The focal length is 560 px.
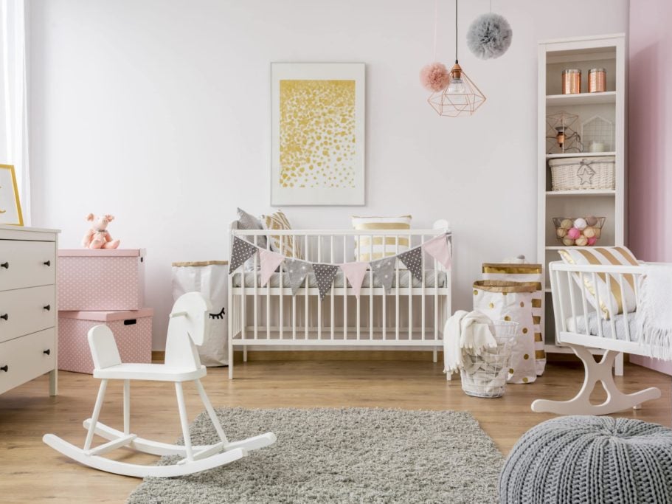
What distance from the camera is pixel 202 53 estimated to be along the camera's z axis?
3.27 metres

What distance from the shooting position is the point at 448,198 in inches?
129

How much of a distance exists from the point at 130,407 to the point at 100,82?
2.05 metres

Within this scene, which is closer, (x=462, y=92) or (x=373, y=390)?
(x=373, y=390)

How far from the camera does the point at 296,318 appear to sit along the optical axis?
3154 millimetres

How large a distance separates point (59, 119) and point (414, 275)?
88.9 inches

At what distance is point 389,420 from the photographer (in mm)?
1975

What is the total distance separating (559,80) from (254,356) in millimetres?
2385

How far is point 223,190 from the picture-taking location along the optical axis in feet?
10.8

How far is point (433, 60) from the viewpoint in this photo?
326 centimetres

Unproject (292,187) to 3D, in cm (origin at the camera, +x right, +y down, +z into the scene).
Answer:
(-25, -37, 325)

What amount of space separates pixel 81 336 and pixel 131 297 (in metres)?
0.31

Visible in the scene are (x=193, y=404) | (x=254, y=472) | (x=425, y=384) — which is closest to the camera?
(x=254, y=472)

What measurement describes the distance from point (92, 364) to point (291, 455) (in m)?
1.58

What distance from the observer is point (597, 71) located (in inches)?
119

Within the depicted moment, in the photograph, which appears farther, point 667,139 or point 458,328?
point 667,139

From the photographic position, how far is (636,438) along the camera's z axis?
3.64ft

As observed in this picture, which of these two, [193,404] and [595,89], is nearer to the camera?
[193,404]

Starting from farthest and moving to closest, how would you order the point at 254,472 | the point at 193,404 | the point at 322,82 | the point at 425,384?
the point at 322,82 → the point at 425,384 → the point at 193,404 → the point at 254,472

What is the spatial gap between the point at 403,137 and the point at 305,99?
24.0 inches

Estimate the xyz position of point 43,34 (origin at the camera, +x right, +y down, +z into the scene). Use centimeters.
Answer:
(-172, -127, 326)

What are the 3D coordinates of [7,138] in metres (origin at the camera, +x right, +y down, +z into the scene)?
(-1.76, -0.61, 2.97)

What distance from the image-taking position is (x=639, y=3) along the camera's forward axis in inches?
122
